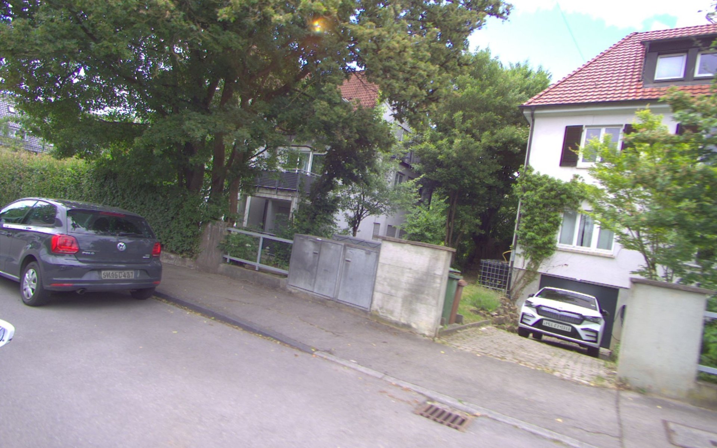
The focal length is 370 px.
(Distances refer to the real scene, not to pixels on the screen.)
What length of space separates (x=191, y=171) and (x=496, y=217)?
2424 cm

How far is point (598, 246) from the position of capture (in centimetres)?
1325

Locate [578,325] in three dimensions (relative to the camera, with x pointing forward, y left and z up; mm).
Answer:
(8672, -5131, -2068)

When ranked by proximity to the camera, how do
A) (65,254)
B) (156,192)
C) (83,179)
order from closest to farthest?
(65,254)
(156,192)
(83,179)

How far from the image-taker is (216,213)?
8950mm

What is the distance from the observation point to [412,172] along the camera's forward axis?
63.8 ft

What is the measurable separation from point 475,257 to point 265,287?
1921 cm

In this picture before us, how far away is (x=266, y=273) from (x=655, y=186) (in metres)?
7.33

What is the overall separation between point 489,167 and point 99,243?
620 inches

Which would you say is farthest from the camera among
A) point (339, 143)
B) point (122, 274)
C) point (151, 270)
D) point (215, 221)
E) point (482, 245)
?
point (482, 245)

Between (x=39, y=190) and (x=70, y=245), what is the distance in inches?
428

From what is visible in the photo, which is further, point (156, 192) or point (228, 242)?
point (156, 192)

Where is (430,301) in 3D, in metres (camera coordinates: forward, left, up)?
(6.05, -1.15, -1.06)

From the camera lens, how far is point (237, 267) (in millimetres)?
8645

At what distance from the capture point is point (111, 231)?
5223 millimetres

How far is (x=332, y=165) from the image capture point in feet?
33.2

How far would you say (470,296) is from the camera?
40.5 ft

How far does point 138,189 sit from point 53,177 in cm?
479

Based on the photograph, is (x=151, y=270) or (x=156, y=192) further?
(x=156, y=192)

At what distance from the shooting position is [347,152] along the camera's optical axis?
9763mm

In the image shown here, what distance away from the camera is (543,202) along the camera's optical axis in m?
14.1

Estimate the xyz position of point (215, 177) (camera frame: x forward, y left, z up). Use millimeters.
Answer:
(9726, 3819, 1423)

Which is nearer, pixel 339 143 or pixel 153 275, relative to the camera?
pixel 153 275
